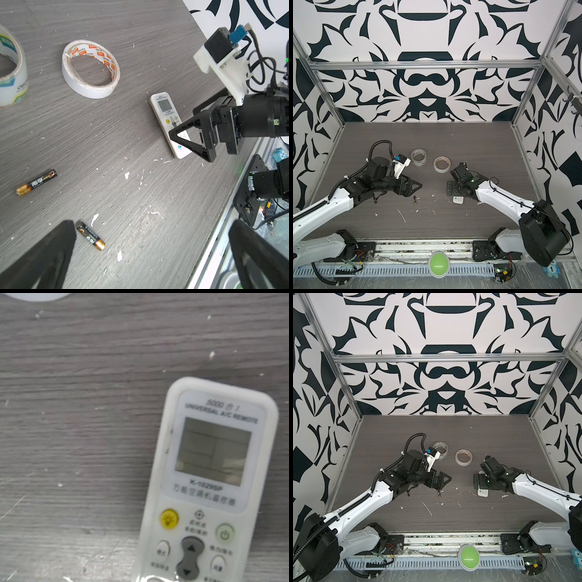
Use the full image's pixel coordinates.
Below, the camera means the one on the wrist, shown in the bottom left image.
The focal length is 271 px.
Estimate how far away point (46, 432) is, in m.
0.149
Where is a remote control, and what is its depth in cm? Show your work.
Position in the image: (204, 534)
Edges: (141, 522), (250, 546)
Apparent size = √((250 - 141)² + (546 - 522)²) = 112 px
Real size ≈ 4.9 cm
Distance = focal length · real size / apparent size = 271 · 4.9 / 112 = 11.9 cm
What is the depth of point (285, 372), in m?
0.135
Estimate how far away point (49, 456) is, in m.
0.149
